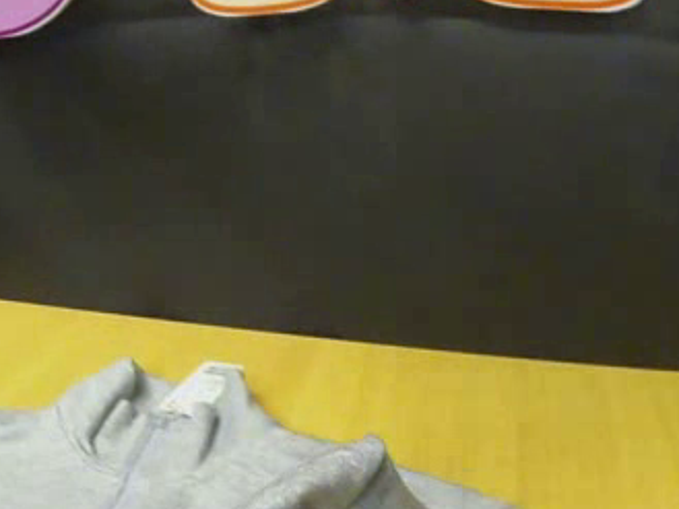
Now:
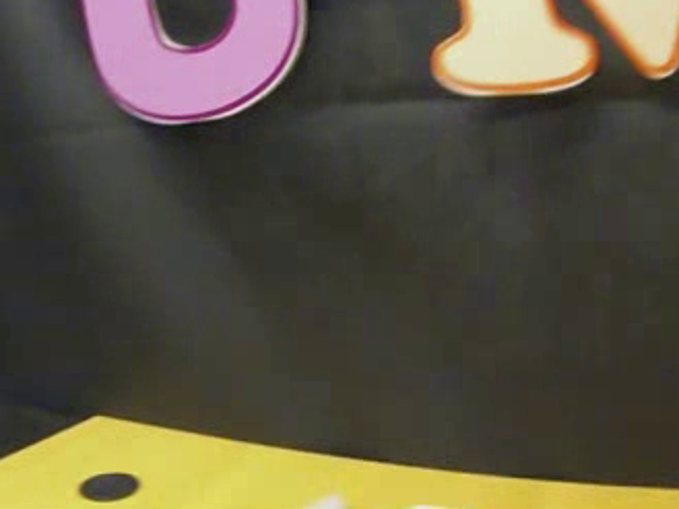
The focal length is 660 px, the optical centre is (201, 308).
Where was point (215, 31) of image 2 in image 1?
out of view
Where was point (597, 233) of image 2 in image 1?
[343, 132]
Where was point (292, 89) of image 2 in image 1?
[78, 10]
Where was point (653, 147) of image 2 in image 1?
[394, 59]
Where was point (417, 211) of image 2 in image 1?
[186, 114]
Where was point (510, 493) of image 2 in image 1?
[287, 350]
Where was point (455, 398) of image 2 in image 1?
[231, 270]
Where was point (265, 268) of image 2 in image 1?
[64, 165]
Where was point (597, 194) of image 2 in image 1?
[342, 99]
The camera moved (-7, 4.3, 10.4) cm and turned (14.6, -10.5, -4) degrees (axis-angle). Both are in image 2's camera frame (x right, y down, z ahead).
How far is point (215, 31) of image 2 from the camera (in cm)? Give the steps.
Match in image 1: out of view, so can't triangulate
Depth by eye ≈ 56.7 cm
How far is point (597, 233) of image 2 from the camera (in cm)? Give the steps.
Match in image 1: (343, 132)
Lens distortion: too large to triangulate
Depth by eye ≈ 43.2 cm
